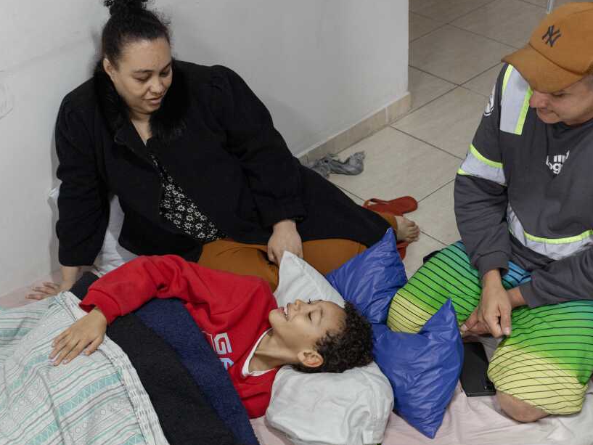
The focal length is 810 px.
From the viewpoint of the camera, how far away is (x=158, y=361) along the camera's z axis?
1.86m

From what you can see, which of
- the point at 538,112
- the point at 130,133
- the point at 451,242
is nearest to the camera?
the point at 538,112

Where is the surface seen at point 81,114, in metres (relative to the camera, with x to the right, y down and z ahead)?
(-0.58, -0.29, 2.15)

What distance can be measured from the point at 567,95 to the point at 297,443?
0.98 metres

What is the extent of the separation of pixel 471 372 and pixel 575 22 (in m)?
0.91

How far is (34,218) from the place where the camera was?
2.38 metres

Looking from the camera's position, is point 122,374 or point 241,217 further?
point 241,217

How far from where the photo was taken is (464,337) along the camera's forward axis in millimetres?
2163

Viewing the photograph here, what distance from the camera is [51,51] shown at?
215cm

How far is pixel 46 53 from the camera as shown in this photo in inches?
84.2

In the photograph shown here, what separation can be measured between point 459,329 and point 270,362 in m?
0.48

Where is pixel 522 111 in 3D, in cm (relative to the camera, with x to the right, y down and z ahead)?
(53, -26, 190)

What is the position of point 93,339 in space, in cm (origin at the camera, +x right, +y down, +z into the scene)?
(-47, 27, 186)

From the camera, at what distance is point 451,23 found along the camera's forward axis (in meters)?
3.90

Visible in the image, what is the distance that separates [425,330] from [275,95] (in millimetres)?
1102

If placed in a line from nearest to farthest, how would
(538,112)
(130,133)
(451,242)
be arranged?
(538,112) → (130,133) → (451,242)

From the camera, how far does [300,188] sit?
2.42 m

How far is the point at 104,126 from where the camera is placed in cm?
214

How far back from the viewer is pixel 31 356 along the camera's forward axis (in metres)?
1.86

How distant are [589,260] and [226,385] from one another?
2.89ft

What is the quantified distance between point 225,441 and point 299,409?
0.20 meters

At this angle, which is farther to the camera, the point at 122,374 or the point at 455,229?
the point at 455,229

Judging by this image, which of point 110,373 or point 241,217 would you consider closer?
point 110,373
